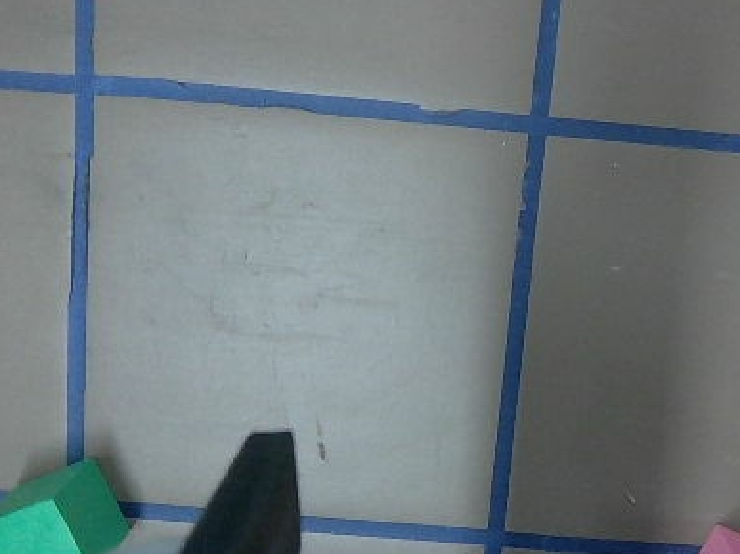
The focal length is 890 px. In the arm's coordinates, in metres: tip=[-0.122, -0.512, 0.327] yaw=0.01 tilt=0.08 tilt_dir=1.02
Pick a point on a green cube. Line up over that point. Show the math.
Green cube: pixel (48, 532)
Going straight down, the gripper lands at: (510, 221)
Offset right in the image ≈ -0.236 m
Offset up in the image ≈ -0.148 m
Image right, in the arm's axes = (cos(yaw), sin(yaw)) = (cos(0.01), sin(0.01)) = (1.000, 0.010)
Image up, in the arm's axes = (-sin(yaw), cos(yaw)) = (-0.010, 1.000)
Move = offset right * image right + offset up * image up = -0.236 * (1.000, 0.010) + (-0.148) * (-0.010, 1.000) = (-0.235, -0.150) m
New position = tip + move = (-0.122, -0.512) + (-0.235, -0.150) = (-0.357, -0.662) m
Length of the move = sqrt((-0.235)^2 + (-0.150)^2) = 0.279 m
Already lined up (within 0.02 m)? 0.279 >= 0.02, so no
